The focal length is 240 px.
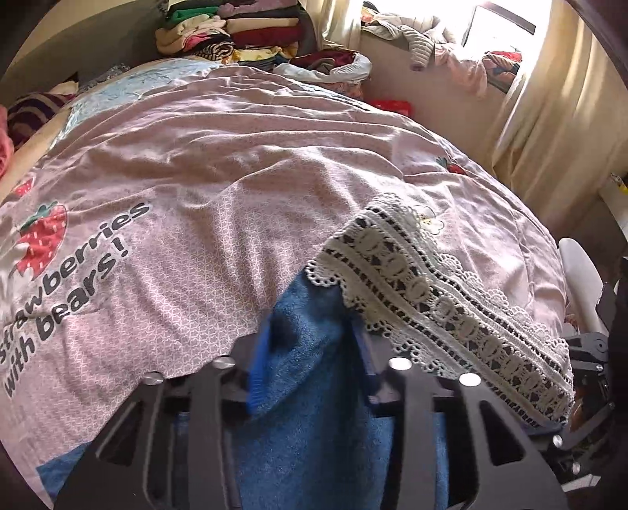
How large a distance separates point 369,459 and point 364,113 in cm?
32.2

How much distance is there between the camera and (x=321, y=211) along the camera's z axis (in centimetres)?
15.7

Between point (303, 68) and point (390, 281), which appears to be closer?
point (390, 281)

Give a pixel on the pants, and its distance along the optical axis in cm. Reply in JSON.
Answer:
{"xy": [302, 341], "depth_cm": 9.4}

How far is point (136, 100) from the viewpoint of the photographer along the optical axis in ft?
0.926

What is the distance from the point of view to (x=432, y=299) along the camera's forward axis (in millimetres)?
110

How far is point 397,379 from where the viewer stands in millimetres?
66

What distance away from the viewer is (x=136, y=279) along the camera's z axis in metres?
0.120

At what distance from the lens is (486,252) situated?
6.57 inches

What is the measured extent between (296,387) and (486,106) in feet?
4.893

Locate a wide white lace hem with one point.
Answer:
(439,302)

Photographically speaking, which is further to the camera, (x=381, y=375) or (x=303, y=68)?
(x=303, y=68)

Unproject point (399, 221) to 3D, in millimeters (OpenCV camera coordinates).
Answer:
(45, -19, 118)

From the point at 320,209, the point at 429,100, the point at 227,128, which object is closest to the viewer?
the point at 320,209

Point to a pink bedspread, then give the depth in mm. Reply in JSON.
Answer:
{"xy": [220, 165], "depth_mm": 181}

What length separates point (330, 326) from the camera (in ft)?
0.330

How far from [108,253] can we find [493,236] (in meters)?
0.335

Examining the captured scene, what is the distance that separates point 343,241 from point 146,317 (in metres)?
0.115

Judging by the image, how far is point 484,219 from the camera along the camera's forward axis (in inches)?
8.24

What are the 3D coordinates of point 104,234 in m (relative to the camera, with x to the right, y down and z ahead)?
(-0.158, -0.019, 0.134)

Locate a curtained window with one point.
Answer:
[550, 79]
